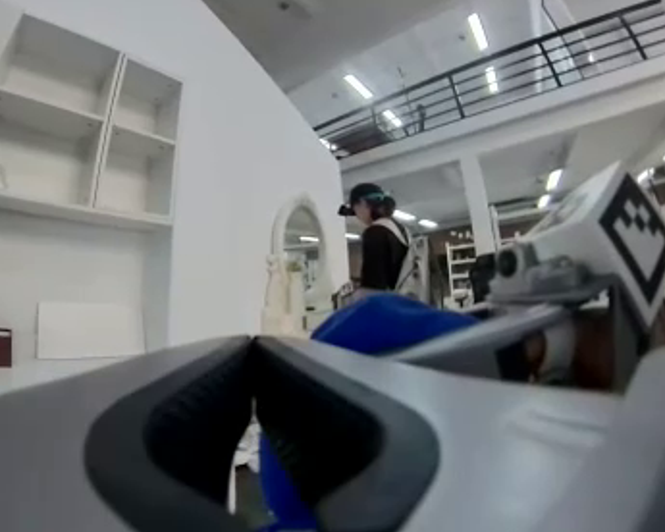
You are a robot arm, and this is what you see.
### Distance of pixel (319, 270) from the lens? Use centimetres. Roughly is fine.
Somewhere near 207 cm.

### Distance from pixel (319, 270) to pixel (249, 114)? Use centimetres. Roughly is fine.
Close to 115 cm.

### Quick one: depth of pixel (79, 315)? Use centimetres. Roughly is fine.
The camera is 81 cm from pixel (79, 315).

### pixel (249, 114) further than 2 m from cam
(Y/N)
N

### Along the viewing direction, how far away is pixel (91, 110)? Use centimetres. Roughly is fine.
Roughly 79 cm from the viewpoint.

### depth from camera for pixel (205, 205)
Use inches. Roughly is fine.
It's 51 in away.

